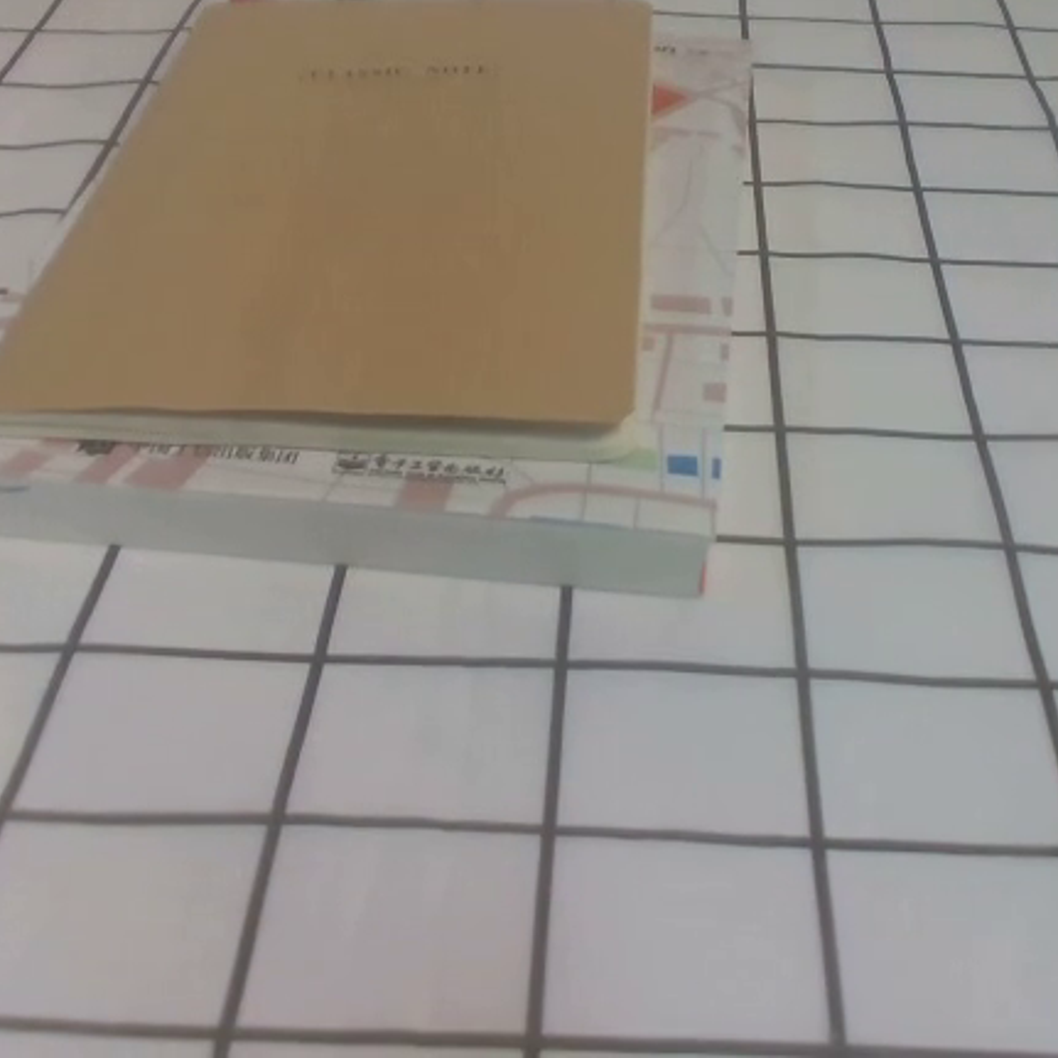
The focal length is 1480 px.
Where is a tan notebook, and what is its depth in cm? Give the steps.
Location: (366, 217)
Opposite edges: (88, 207), (642, 229)
Span in pixels = √((642 − 88)² + (229 − 207)²) = 554 px
True span ≈ 13.8 cm
Distance from the camera = focal length × true span ÷ span in pixels = 1480 × 13.8 ÷ 554 = 36.9 cm
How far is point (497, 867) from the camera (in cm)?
25.5
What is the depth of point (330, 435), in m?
0.311
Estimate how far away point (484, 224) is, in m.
0.367
